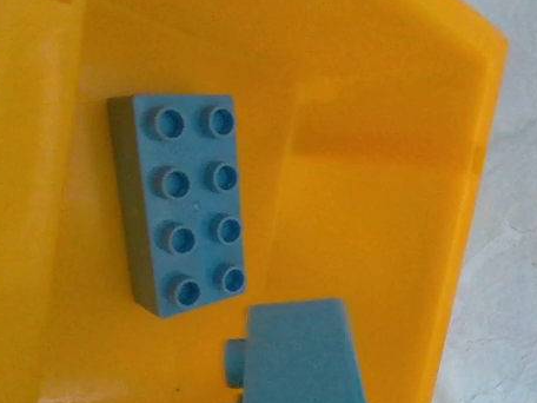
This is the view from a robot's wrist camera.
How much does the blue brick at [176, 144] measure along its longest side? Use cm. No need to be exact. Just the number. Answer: 6
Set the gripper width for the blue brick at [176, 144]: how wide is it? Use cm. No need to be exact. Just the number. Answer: 4
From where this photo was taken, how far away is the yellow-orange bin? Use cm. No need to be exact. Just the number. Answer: 15
